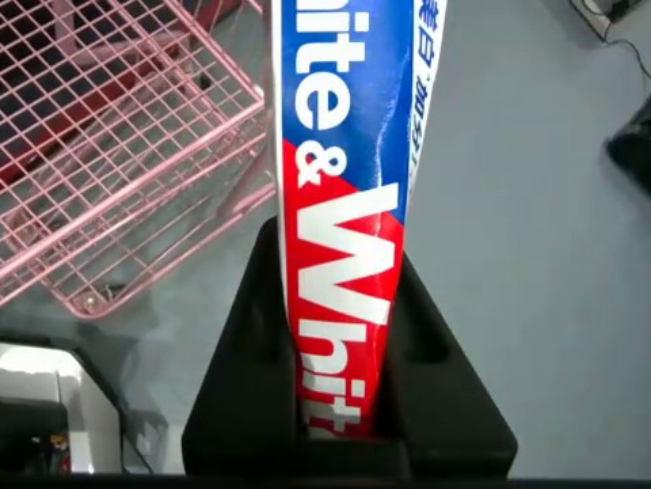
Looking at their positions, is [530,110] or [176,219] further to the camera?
[530,110]

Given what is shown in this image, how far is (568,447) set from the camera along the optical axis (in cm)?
129.8

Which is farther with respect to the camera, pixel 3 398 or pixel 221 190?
pixel 221 190

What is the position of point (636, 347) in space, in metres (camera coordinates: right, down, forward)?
(0.947, 0.314, 1.431)

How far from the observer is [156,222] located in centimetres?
102.1

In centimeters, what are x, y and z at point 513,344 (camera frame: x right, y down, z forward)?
(52.0, 27.9, 128.1)

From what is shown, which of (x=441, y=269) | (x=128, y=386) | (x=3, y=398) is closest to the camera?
(x=3, y=398)

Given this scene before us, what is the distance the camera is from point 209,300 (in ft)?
3.414

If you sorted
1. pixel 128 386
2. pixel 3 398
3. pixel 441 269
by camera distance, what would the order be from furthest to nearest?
pixel 441 269
pixel 128 386
pixel 3 398

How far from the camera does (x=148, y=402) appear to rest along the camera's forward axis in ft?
3.175

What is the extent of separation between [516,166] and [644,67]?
70.9 cm

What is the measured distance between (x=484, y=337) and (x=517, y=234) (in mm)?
322

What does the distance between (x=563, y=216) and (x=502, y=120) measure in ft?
1.139

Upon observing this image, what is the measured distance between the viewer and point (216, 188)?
1.080 meters

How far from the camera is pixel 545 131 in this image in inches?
56.66

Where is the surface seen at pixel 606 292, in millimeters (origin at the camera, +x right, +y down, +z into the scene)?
(853, 147, 1421)

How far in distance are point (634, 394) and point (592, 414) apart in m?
0.174

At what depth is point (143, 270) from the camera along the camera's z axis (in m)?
0.990

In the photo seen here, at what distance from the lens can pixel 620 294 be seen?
1.439 metres

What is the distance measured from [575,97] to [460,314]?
84.6 cm

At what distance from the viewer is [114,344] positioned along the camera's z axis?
957 mm

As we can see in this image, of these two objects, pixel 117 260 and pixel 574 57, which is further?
pixel 574 57

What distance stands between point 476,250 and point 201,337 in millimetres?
790
